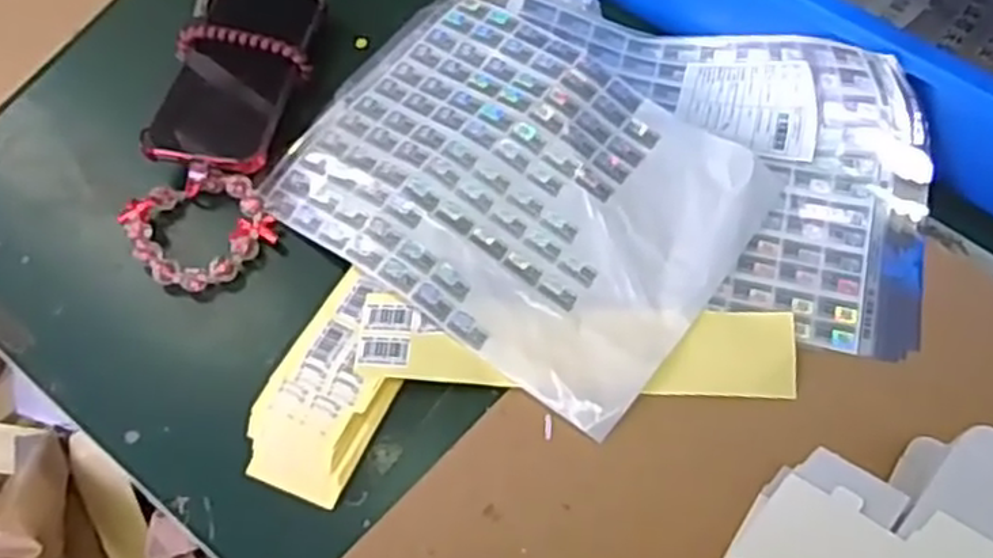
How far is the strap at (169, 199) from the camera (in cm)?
55.3
